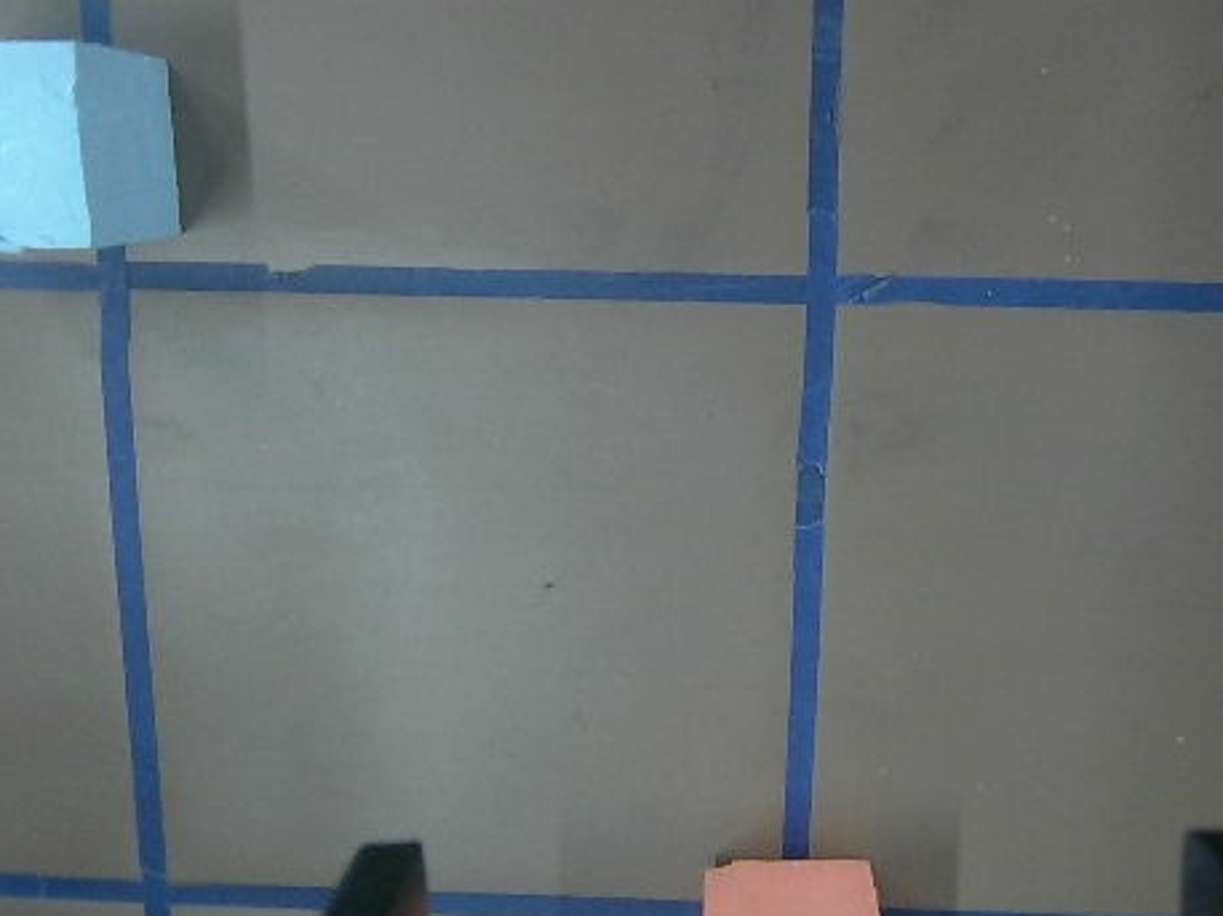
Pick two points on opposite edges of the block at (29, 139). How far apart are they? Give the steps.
Real size ~ 5.9 cm
Opposite edges: (29, 41), (29, 247)
Size in the image = 247 - 41 = 206 px
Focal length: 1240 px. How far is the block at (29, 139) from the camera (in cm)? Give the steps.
Depth = focal length * real size / size in the image = 1240 * 5.9 / 206 = 35.5 cm
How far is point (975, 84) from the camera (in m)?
0.406
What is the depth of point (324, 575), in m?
0.442
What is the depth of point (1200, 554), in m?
0.432
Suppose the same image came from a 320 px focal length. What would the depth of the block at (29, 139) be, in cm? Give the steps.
Depth = focal length * real size / size in the image = 320 * 5.9 / 206 = 9.2 cm
